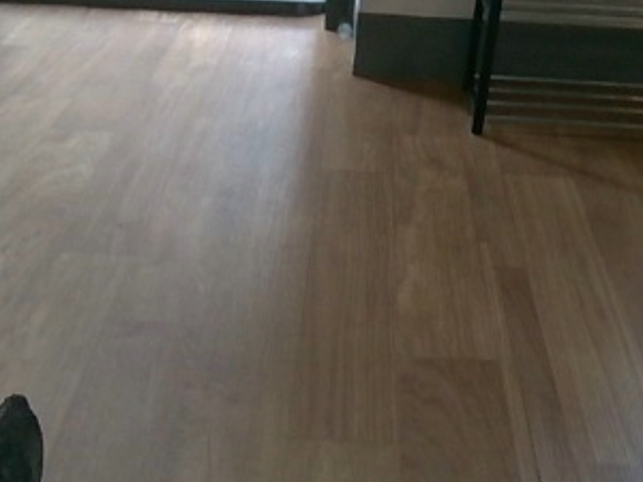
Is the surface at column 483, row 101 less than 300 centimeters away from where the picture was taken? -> Yes.
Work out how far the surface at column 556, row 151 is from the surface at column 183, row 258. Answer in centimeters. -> 59.7 centimeters.
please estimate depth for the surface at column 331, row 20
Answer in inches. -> 69.5 inches.
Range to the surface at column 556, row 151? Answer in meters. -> 1.275 meters.
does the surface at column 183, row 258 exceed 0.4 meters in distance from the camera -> Yes.
